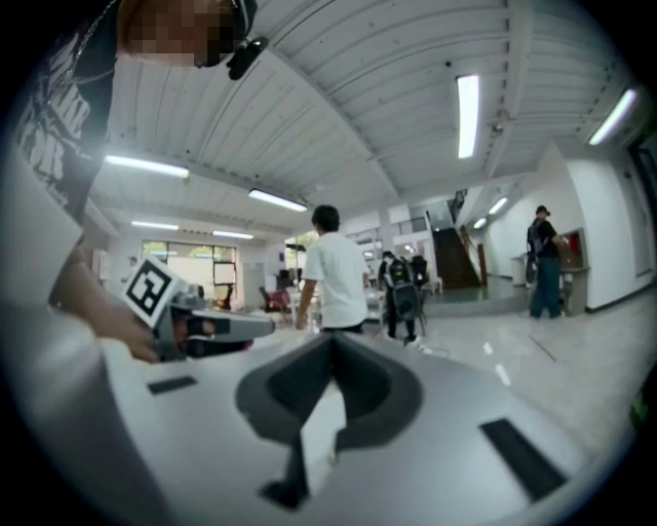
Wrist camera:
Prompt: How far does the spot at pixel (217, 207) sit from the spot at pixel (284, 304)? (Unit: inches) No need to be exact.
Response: Straight line: 113 inches.

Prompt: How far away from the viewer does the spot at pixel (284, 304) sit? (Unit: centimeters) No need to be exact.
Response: Somewhere near 345 centimeters.

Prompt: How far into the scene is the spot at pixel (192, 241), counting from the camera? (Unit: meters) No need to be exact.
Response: The camera is 4.17 meters from the spot at pixel (192, 241).

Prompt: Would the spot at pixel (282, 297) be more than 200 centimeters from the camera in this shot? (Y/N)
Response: Y

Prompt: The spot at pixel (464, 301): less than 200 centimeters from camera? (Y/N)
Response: N

